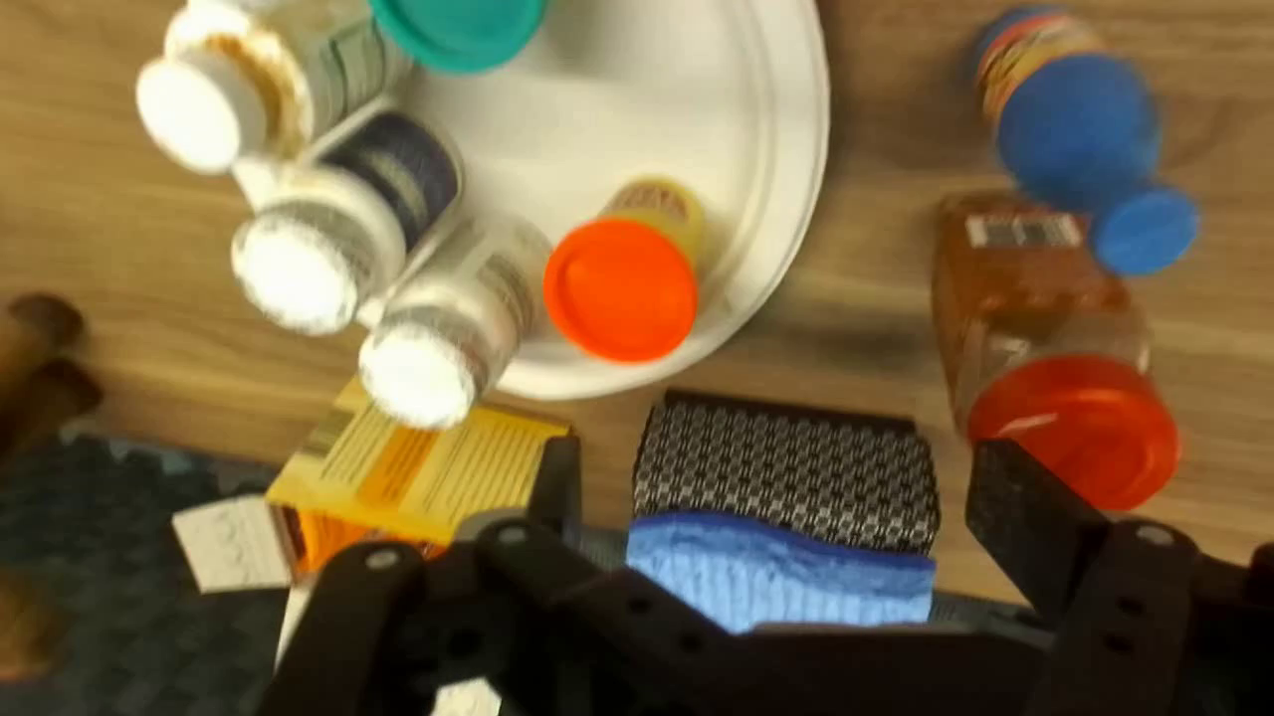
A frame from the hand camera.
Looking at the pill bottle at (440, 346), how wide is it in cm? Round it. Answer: ~4 centimetres
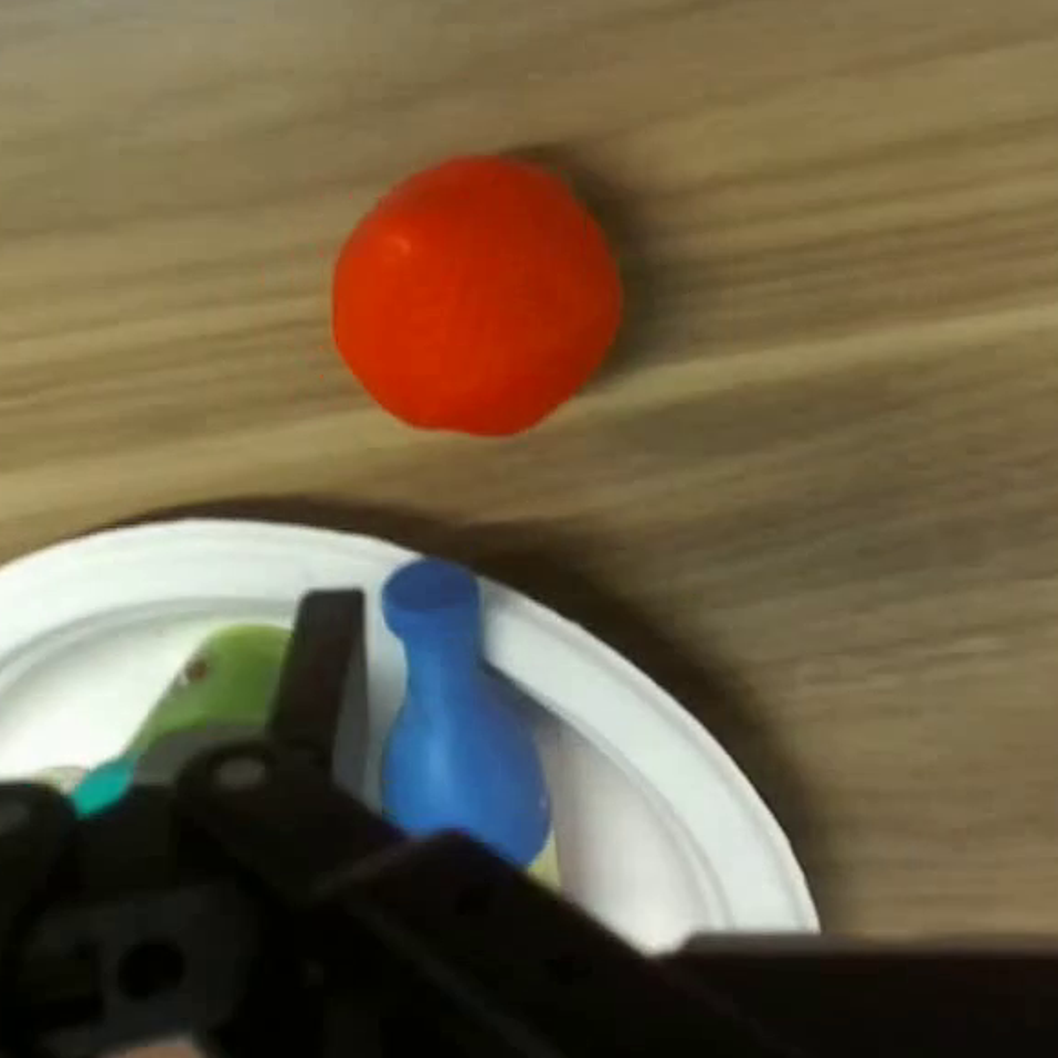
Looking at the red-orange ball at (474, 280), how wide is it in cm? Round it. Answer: ~4 centimetres
